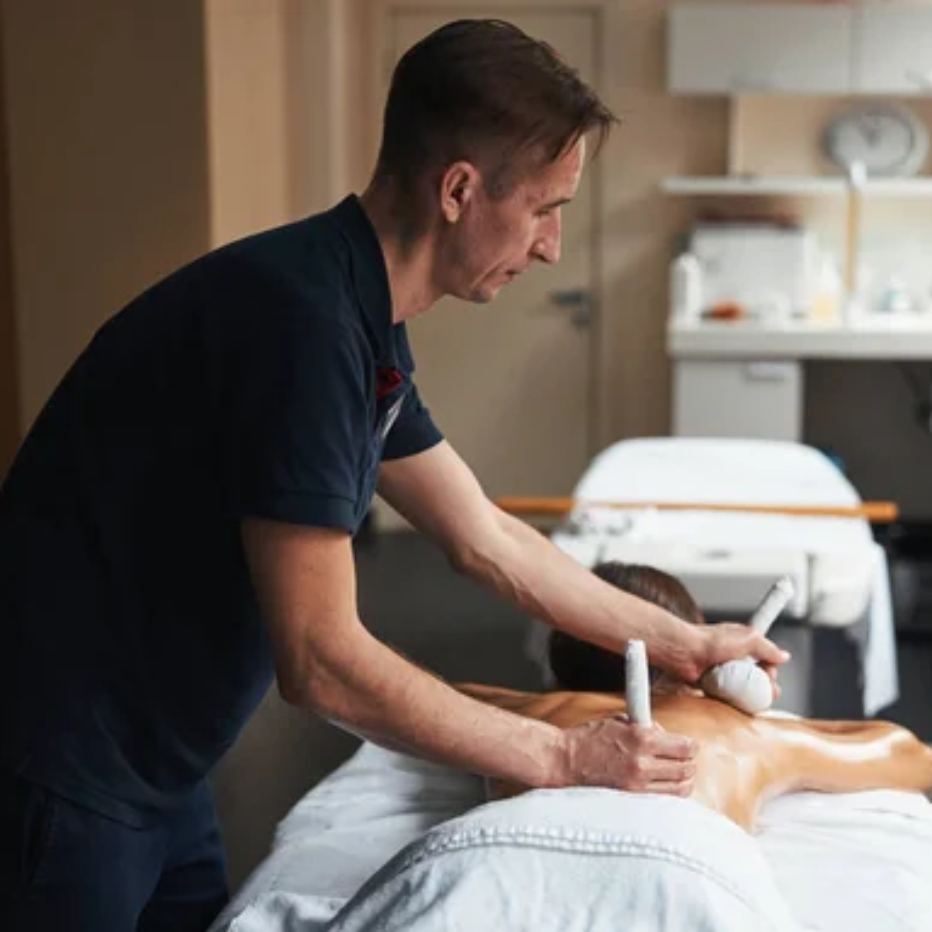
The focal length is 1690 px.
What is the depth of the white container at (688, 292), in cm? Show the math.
Edge pixels: (687, 251), (687, 324)
Physical span ≈ 23.7 cm
Span in pixels = 324 − 251 = 73 px
Depth = focal length × physical span ÷ span in pixels = 1690 × 23.7 ÷ 73 = 548.7 cm
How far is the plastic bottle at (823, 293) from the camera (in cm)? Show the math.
Edge pixels: (829, 256), (823, 324)
Physical span ≈ 22.3 cm
Span in pixels = √((829 − 823)² + (324 − 256)²) = 68 px
Depth = focal length × physical span ÷ span in pixels = 1690 × 22.3 ÷ 68 = 554.2 cm
